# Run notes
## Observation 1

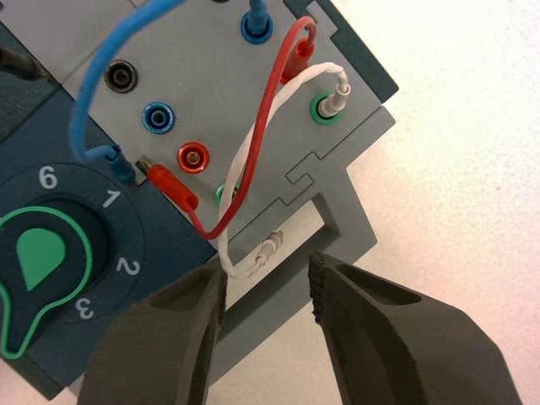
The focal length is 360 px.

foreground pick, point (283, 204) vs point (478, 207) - point (283, 204)
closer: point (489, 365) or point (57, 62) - point (489, 365)
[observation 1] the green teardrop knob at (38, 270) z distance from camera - 0.137 m
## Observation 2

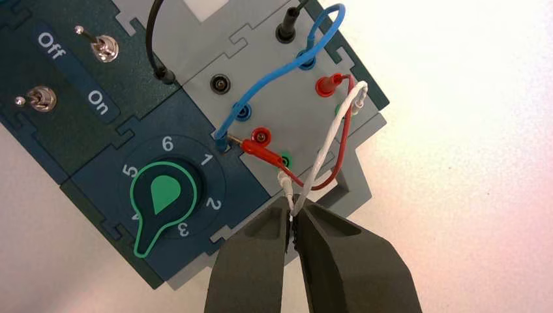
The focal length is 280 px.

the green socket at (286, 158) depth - 0.199 m
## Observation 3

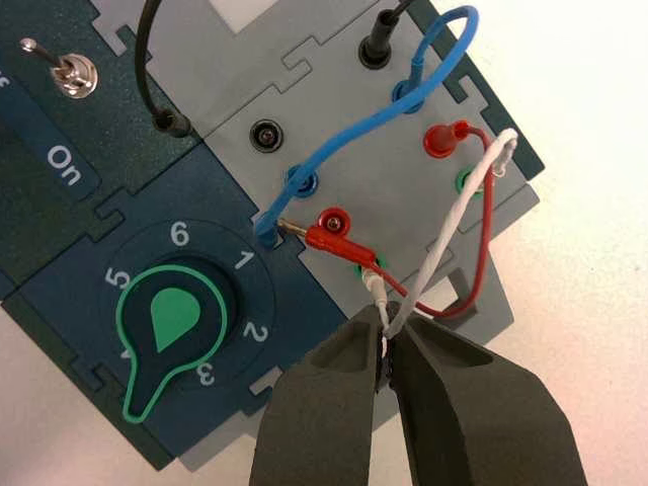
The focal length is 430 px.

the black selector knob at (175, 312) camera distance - 0.169 m
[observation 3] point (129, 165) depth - 0.185 m
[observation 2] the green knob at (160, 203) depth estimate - 0.175 m
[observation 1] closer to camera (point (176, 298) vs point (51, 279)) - point (176, 298)
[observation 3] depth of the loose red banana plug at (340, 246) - 0.177 m
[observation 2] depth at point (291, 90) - 0.194 m
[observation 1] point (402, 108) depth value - 0.251 m
